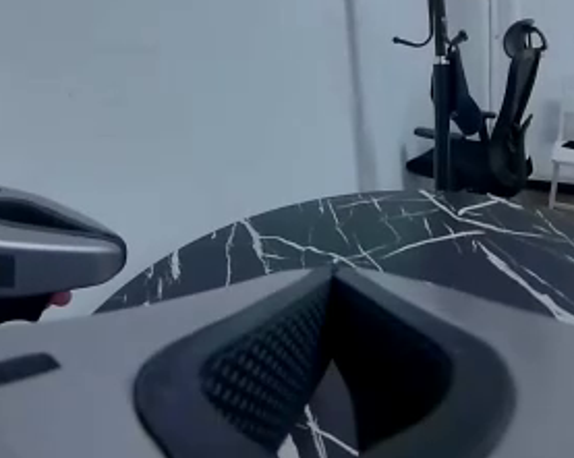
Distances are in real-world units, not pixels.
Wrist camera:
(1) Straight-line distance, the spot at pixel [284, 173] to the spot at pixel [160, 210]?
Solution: roughly 14.6 in
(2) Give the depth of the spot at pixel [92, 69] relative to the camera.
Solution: roughly 17.7 in
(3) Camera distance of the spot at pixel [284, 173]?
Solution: roughly 34.7 in
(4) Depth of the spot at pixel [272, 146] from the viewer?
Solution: roughly 32.2 in
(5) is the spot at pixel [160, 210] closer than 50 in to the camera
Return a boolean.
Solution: true
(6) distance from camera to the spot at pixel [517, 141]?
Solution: roughly 46.5 in
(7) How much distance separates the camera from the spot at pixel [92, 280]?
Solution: roughly 6.9 in
